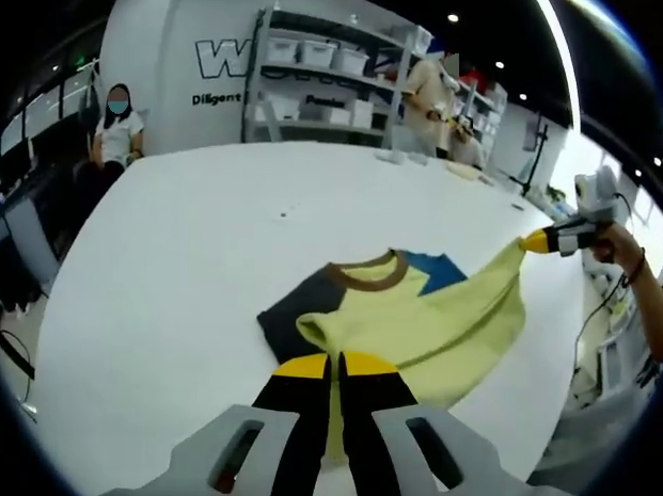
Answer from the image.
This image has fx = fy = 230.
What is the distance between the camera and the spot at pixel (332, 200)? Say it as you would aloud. Four hundred ninety-four millimetres
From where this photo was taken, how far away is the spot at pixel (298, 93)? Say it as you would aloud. Two thousand one hundred sixteen millimetres
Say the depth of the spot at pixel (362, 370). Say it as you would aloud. Eighty-eight millimetres
